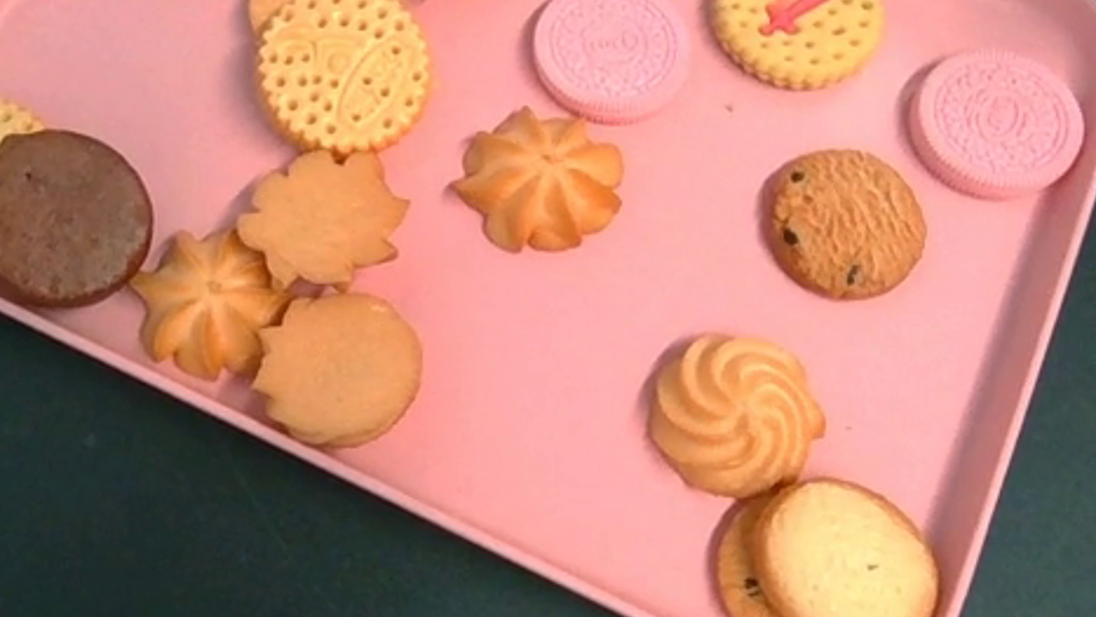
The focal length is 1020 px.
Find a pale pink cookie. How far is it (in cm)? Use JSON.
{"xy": [993, 111], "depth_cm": 27.6}
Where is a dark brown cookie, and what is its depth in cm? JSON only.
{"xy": [62, 212], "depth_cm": 25.2}
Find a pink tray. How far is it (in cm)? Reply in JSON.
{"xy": [90, 34], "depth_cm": 29.6}
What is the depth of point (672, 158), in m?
0.28
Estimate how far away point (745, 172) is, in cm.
27.8
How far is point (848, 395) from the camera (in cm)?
25.9
